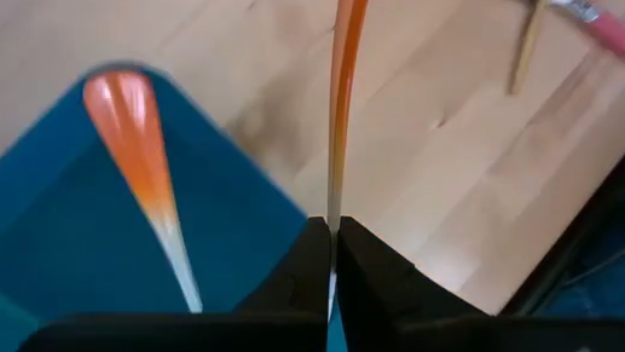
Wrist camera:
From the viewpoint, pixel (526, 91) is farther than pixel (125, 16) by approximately 97 mm.
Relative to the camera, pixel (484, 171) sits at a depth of 263 mm.
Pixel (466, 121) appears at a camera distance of 251 mm.
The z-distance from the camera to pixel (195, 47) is 182 mm.
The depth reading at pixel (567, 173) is 293 mm.
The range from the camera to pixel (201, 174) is 192 mm.
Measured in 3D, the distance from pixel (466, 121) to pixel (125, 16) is 202 mm.
